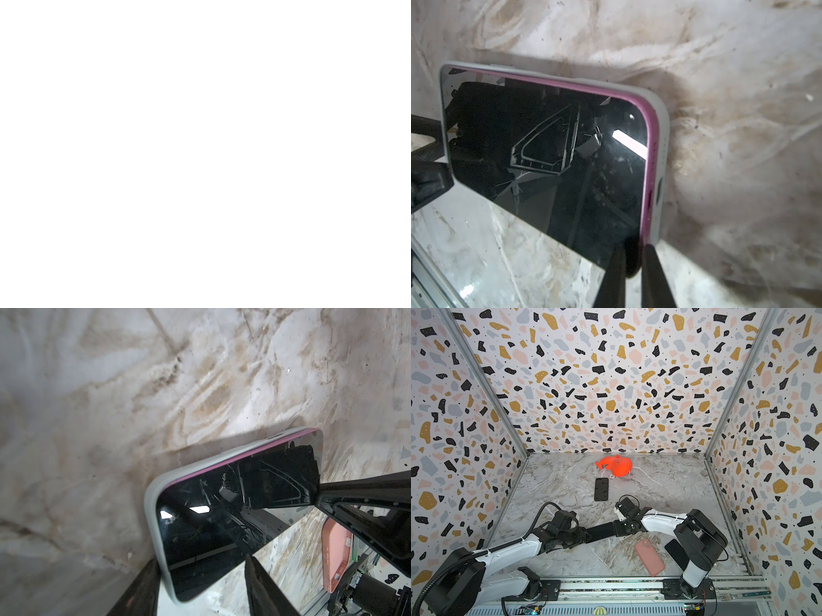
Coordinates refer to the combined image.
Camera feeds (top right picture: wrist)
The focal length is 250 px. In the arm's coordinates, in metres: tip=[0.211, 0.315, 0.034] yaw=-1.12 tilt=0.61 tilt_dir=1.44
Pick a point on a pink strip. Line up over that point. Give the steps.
Pink strip: pixel (650, 134)
Where the gripper would land: (652, 234)
Offset right in the picture ≈ 0.006 m
Offset up in the picture ≈ 0.046 m
Picture right, in the arm's axes = (cos(yaw), sin(yaw)) = (cos(-1.12), sin(-1.12)) = (0.436, -0.900)
Picture up, in the arm's axes = (-sin(yaw), cos(yaw)) = (0.900, 0.436)
Move = offset right * picture right + offset up * picture up = 0.006 * (0.436, -0.900) + 0.046 * (0.900, 0.436) = (0.044, 0.015) m
Goal = tip + move = (0.211, 0.315) + (0.044, 0.015) = (0.255, 0.330) m
Length of the move = sqrt(0.044^2 + 0.015^2) = 0.046 m
Lined up to begin with (within 0.02 m)? 0.046 >= 0.02, so no
